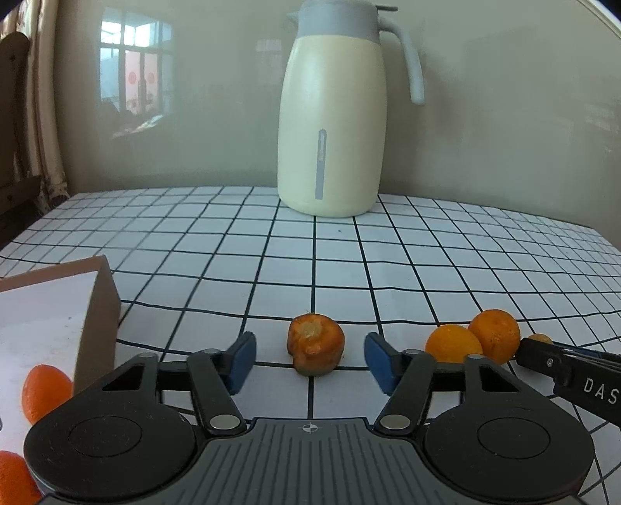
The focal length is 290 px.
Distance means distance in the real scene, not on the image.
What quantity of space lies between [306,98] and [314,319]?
0.791ft

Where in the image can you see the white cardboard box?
(58,307)

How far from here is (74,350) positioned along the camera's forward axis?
0.490 ft

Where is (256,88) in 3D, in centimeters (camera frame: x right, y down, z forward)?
(-8.3, -27.7, 38.0)

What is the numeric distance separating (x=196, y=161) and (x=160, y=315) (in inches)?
13.41

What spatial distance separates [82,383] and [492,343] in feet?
0.749

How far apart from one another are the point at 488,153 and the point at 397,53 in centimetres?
23.4

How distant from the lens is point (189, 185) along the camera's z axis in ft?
1.530

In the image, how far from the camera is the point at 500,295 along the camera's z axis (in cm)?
23.3

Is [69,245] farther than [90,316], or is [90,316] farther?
[69,245]

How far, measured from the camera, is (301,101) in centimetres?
28.1

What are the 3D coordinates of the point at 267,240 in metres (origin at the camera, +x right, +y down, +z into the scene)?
(-0.044, -0.029, 0.295)

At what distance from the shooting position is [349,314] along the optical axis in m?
0.211

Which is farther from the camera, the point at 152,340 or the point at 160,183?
the point at 160,183

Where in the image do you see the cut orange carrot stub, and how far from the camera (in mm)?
(315, 344), 157 mm

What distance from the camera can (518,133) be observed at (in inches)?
15.20

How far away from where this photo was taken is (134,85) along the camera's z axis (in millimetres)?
362

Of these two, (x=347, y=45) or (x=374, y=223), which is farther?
(x=374, y=223)

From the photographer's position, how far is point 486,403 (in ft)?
0.200
